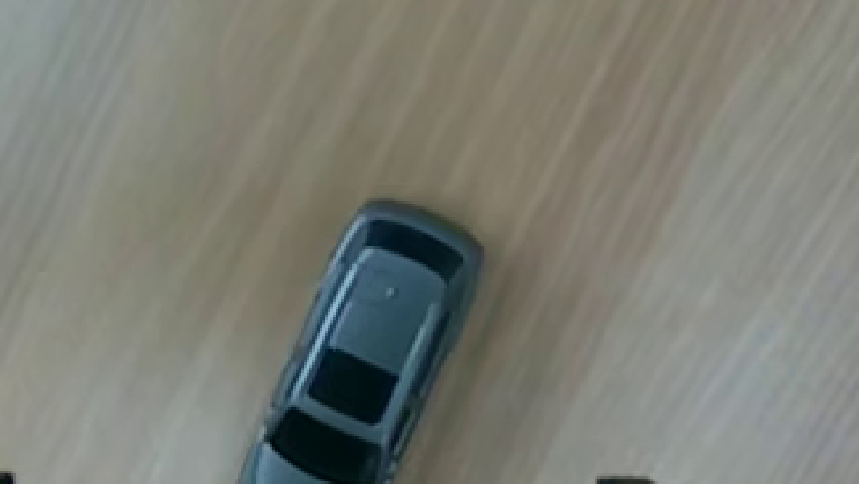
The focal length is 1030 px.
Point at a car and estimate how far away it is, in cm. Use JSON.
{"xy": [381, 329], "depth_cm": 18.3}
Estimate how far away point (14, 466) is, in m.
0.203
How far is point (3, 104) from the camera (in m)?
0.196
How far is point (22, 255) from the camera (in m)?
0.199
